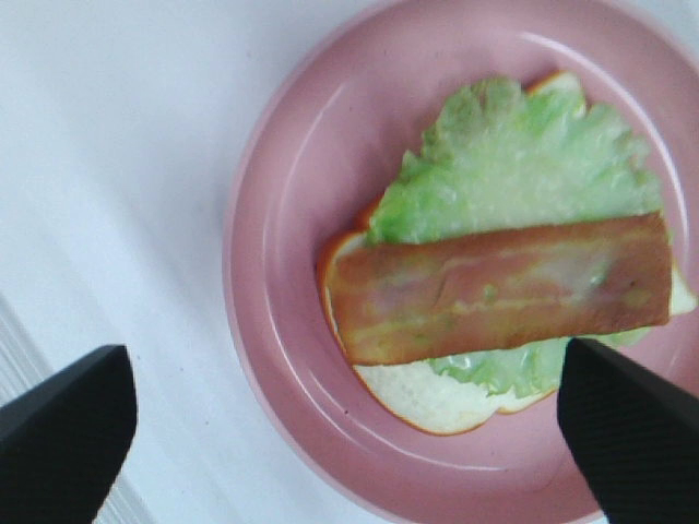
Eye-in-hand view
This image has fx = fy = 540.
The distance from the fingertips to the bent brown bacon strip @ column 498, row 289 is 95 millimeters.
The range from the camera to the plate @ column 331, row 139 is 219 millimeters.
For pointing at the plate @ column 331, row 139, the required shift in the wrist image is up.
